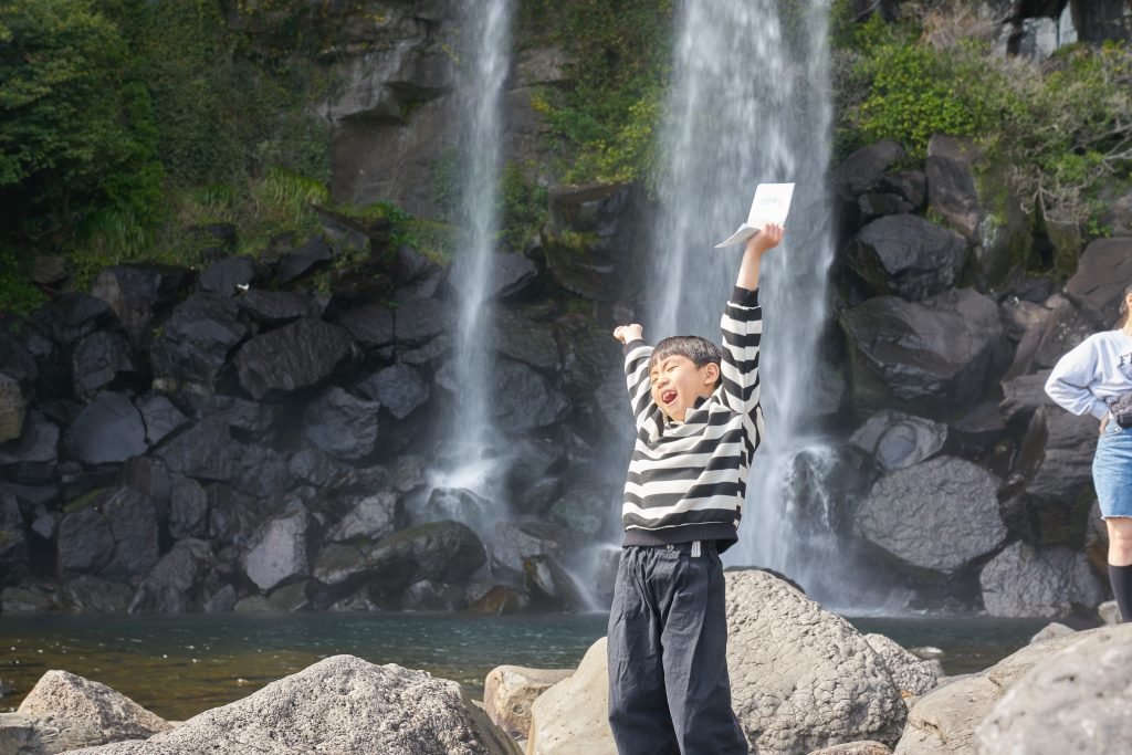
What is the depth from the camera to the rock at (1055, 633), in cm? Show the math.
Opposite edges: (1027, 644), (1076, 632)
Actual size across the line of sight ≈ 37.8 cm
Apparent size = sqrt((1076 - 1027)^2 + (644 - 632)^2) = 50 px
Focal length ≈ 1190 px
Depth = focal length * actual size / apparent size = 1190 * 37.8 / 50 = 899.6 cm
